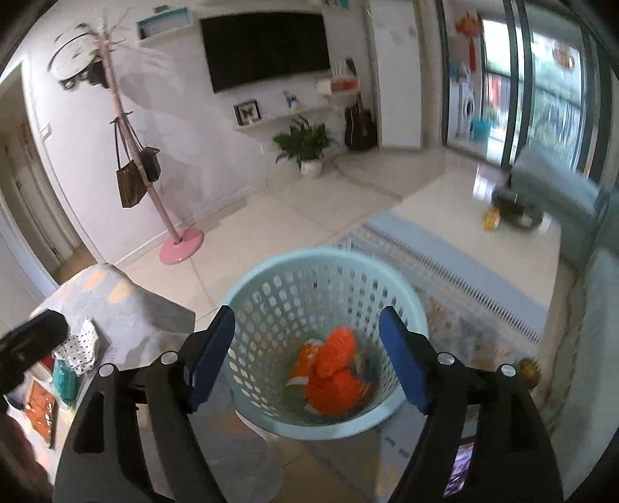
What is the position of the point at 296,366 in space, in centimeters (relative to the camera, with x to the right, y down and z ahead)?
(-2.4, 21.8, 41.3)

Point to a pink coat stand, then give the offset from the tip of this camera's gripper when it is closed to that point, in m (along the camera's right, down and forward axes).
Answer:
(181, 243), offset (-0.907, -0.092, 1.391)

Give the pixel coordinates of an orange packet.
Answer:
[42,406]

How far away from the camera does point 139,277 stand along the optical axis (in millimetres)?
1369

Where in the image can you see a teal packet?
(64, 377)

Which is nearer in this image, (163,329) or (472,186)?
(163,329)

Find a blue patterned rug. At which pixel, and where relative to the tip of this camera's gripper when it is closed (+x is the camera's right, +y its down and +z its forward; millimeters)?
(453, 274), offset (406, 29, 456)

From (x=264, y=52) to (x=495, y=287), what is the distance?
6.399 feet

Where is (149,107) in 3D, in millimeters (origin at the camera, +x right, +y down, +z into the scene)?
(-1058, -950, 1089)

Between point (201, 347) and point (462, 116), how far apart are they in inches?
147.69

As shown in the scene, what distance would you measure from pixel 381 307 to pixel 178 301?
120.1 centimetres

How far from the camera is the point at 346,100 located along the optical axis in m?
1.989

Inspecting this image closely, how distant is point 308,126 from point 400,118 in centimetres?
100.8

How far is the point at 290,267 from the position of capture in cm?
36.7

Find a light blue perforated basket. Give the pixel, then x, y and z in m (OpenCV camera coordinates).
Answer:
[267, 271], at (-0.063, 0.029, 0.353)

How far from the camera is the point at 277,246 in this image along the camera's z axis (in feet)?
4.579

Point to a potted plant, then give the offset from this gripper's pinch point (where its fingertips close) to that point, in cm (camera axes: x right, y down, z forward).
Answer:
(305,147), offset (-3.2, -83.8, 158.8)

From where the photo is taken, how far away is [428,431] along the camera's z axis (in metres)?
0.044

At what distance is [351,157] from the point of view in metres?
2.205

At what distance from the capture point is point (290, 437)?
174 mm

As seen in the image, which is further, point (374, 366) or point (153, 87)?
point (153, 87)

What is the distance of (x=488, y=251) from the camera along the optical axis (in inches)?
24.39

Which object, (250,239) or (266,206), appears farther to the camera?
(266,206)
